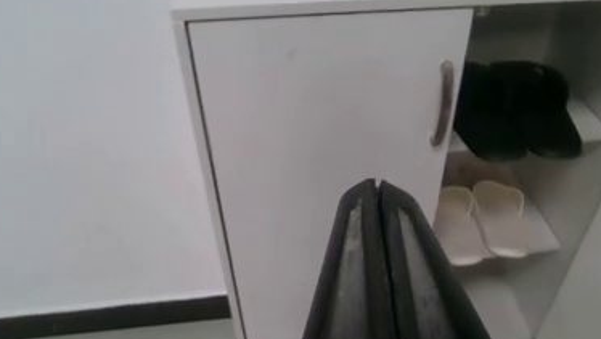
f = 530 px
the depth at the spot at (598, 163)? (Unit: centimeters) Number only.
66.0
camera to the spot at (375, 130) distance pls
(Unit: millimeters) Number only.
507
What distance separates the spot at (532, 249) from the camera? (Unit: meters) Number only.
0.751
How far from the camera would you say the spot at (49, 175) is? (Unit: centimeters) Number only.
83.7
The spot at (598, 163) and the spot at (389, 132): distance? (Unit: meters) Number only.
0.338
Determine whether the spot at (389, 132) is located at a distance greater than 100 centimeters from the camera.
No.
